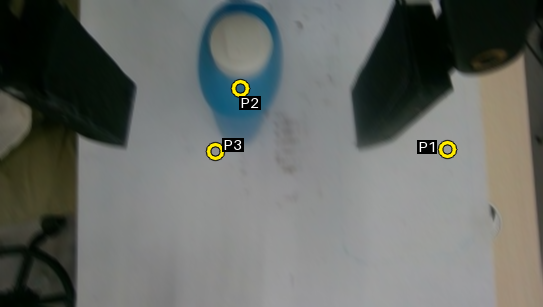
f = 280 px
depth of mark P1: 360mm
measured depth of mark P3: 325mm
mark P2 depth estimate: 159mm
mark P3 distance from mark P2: 176mm
